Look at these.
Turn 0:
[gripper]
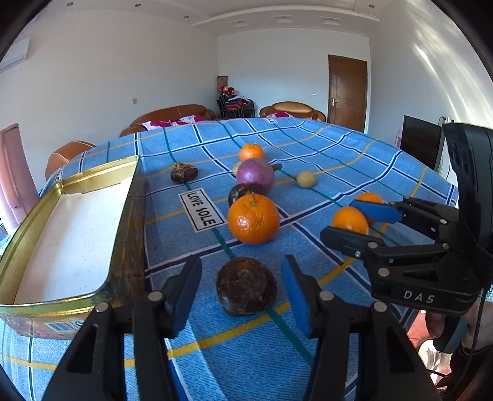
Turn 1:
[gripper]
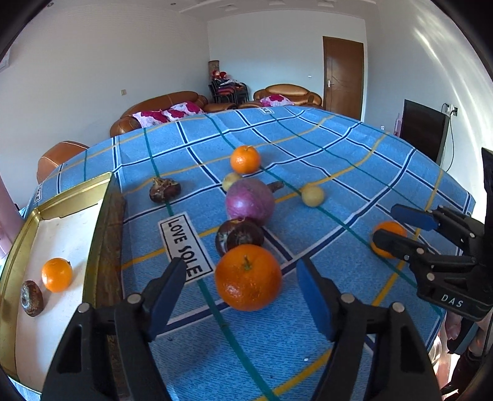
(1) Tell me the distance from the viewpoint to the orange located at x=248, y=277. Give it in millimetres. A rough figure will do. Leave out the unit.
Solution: 110
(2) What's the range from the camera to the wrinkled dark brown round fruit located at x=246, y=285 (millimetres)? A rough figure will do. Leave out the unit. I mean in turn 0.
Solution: 108
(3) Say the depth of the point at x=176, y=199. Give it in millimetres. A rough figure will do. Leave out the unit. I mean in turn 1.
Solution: 247
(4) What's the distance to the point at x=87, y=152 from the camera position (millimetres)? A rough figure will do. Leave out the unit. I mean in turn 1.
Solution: 312
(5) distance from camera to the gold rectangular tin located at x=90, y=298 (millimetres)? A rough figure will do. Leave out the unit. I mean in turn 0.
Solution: 65
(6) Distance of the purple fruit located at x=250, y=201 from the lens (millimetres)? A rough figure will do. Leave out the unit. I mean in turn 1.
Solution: 166
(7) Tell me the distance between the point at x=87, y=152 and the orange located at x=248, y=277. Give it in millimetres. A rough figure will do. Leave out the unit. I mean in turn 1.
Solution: 451
